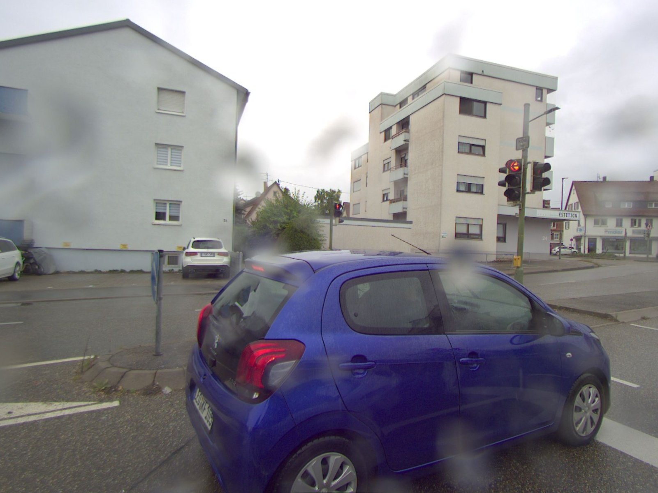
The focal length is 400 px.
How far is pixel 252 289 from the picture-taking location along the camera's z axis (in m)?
2.93

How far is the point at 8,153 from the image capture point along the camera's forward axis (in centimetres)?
1711

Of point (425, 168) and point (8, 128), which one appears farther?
point (425, 168)

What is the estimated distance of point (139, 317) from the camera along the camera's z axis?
19.6 metres

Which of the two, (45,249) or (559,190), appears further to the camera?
(559,190)

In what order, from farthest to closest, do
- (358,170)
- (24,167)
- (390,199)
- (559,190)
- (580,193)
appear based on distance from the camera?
(580,193), (358,170), (559,190), (390,199), (24,167)

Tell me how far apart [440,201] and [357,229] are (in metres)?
11.5

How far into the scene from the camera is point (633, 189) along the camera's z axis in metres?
68.0

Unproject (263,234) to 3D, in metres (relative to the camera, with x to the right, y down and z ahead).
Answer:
(-2.92, -0.50, 18.20)

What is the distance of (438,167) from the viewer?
29.3 metres

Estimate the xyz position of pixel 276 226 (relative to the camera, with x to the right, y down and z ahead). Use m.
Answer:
(-2.31, -0.86, 17.89)

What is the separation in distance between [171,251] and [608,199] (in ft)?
237

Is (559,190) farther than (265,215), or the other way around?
(559,190)

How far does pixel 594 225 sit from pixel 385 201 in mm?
48949

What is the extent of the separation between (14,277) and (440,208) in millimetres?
24463

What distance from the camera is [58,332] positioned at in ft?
60.4

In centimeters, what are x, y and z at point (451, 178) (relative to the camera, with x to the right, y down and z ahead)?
(903, -479, 2956)

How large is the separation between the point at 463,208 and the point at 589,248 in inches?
1794

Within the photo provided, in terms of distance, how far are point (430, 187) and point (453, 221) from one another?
2.95 meters

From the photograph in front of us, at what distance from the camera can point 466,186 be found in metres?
30.1

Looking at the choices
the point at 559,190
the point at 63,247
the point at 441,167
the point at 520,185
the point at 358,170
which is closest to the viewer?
the point at 520,185

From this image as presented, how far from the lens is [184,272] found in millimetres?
16122

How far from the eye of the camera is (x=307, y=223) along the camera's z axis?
1713 cm
